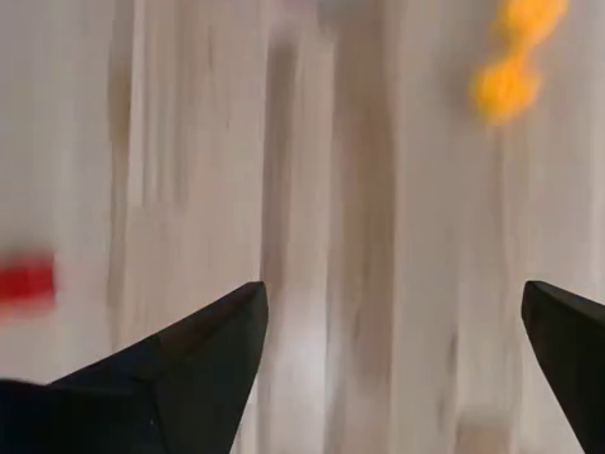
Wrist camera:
Operator: If you read the photo like a line of English text, does the red block at x=15, y=280 come after or before the middle?
(a) before
(b) after
Robot: a
Operator: Is the yellow block at x=511, y=62's center x pixel coordinate less than the red block at x=15, y=280's?
(a) no
(b) yes
Robot: a
Operator: To drag the yellow block at x=511, y=62 away from the centre of the photo, which way should it be pulled, left or right?
(a) left
(b) right
Robot: b
Operator: Cropping in from just one edge, from which edge, bottom or top, would the yellow block at x=511, y=62 survive longer than the red block at x=15, y=280?
(a) top
(b) bottom
Robot: b
